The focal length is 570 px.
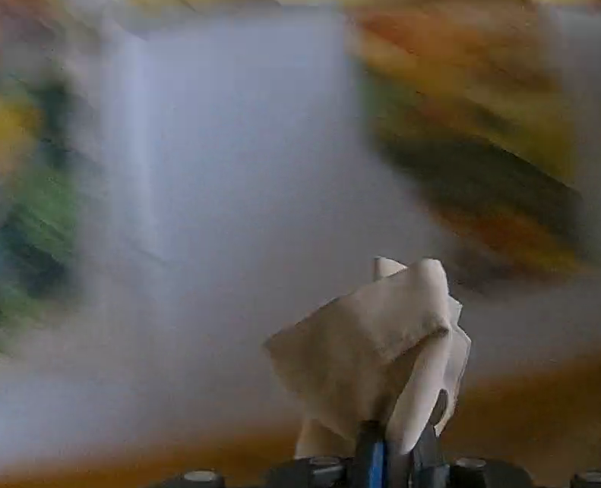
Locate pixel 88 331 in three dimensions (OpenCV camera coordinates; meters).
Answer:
(-0.246, 0.094, 0.608)

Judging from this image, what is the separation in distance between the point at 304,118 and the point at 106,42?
0.27 metres

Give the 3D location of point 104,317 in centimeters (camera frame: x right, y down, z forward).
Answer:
(-22.6, 7.9, 61.0)

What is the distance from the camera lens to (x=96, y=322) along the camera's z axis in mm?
609

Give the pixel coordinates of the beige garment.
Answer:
(377,345)

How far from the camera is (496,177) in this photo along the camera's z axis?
0.64 m

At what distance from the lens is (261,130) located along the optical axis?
63.2 cm

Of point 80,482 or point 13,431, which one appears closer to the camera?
point 80,482

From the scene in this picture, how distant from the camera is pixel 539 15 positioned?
652 mm

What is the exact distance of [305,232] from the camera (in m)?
0.62

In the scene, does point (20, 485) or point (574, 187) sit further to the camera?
point (574, 187)

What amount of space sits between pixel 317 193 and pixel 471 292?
20.9cm

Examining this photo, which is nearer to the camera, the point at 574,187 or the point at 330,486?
the point at 330,486

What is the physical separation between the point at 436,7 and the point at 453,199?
0.821ft

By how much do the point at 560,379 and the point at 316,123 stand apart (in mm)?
398

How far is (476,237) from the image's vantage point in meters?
0.63

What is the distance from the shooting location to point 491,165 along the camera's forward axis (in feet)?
2.08

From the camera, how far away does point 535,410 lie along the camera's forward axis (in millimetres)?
547
